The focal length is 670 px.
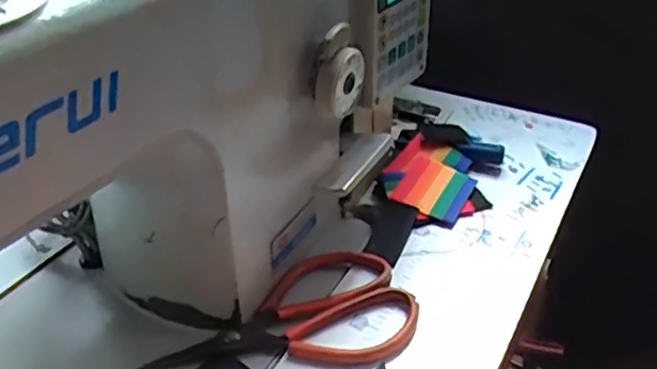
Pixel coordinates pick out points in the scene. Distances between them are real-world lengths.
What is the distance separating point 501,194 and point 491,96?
164 mm

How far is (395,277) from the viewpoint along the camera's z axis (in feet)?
1.437

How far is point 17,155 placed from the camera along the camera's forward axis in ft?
0.751

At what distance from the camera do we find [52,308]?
41.1 centimetres

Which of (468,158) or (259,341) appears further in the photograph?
(468,158)

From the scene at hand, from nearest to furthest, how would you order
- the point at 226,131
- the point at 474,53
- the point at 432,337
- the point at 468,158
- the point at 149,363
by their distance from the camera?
the point at 226,131 < the point at 149,363 < the point at 432,337 < the point at 468,158 < the point at 474,53

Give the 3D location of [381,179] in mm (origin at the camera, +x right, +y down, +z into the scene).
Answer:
(40, -4, 513)

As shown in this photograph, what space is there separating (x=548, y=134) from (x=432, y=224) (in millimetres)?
164

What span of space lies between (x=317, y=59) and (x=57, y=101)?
0.171m

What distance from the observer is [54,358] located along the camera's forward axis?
38.0cm

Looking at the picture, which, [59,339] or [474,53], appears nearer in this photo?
[59,339]

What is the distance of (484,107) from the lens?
614mm

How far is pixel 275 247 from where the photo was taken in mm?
413

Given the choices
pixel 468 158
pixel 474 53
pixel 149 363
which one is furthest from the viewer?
pixel 474 53

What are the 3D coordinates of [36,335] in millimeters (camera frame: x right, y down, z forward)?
(-170, 88, 392)

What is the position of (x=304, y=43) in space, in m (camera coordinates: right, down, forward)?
(-0.013, -0.079, 0.377)

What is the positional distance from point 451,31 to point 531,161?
159mm

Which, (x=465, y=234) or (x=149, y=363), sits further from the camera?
(x=465, y=234)

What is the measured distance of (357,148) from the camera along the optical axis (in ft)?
1.479

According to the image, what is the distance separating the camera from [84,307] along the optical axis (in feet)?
1.358

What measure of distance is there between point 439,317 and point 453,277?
0.028 m

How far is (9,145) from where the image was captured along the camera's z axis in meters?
0.226
